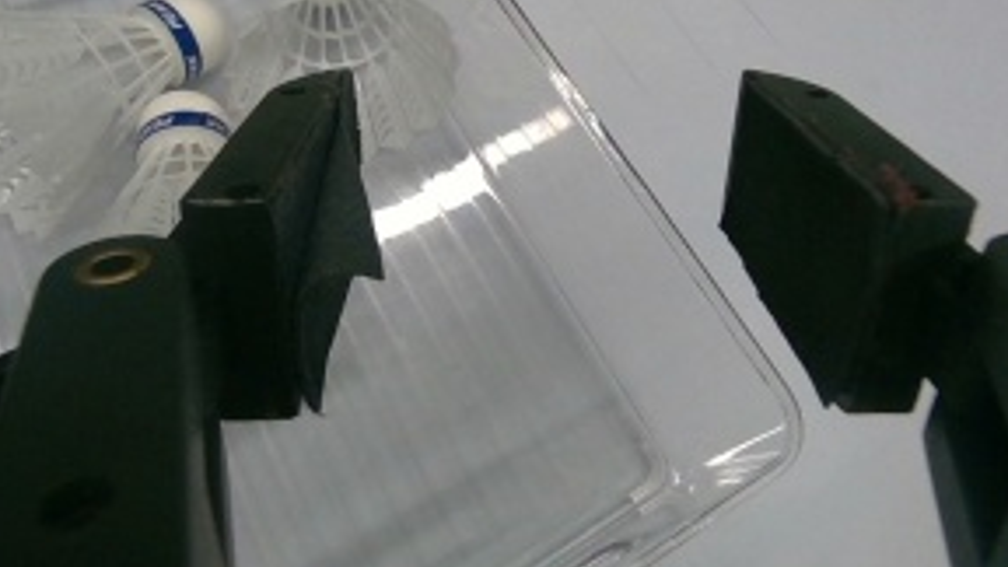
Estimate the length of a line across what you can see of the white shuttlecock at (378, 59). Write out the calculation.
True size ≈ 5.8 cm
Opposite edges: (271, 8), (448, 93)
Apparent size = √((448 − 271)² + (93 − 8)²) = 196 px
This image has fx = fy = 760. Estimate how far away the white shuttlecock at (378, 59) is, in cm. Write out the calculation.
Distance = focal length × true size ÷ apparent size = 760 × 5.8 ÷ 196 = 22.5 cm
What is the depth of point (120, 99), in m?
0.198
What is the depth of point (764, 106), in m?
0.101
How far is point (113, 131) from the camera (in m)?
0.197
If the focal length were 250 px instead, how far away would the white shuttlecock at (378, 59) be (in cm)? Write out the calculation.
Distance = focal length × true size ÷ apparent size = 250 × 5.8 ÷ 196 = 7.4 cm
